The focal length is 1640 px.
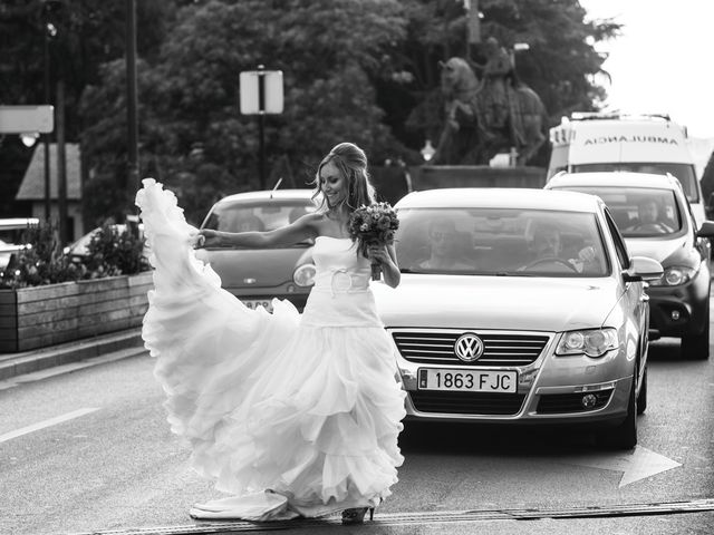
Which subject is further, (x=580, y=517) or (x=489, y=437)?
(x=489, y=437)

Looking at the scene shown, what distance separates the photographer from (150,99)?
4891 cm

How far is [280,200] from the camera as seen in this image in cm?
1812

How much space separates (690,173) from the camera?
24438mm

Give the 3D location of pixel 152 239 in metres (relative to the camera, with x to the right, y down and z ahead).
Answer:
(-0.95, -0.13, 7.63)

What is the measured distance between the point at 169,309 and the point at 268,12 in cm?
4275

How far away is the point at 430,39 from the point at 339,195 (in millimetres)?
55240

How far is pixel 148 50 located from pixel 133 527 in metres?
54.6

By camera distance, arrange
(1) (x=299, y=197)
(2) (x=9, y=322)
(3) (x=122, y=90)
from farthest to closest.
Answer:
(3) (x=122, y=90), (1) (x=299, y=197), (2) (x=9, y=322)

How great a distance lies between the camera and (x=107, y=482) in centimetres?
843

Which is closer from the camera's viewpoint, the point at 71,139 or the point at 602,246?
the point at 602,246

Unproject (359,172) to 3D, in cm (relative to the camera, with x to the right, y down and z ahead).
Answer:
(1, -43, 735)

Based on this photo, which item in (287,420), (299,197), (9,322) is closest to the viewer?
(287,420)

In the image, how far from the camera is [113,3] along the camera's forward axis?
61.0 m

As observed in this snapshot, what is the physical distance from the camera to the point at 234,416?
7.25m

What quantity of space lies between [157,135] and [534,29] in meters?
19.6

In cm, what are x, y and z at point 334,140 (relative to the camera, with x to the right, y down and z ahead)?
(-67, -369, 4778)

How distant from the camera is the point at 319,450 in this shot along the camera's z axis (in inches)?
278

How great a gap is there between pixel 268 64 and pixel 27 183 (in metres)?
29.9

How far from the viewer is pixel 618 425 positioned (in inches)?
368

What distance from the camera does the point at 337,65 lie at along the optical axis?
4978 cm

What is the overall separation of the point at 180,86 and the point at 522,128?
10.9m

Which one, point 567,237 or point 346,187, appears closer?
point 346,187
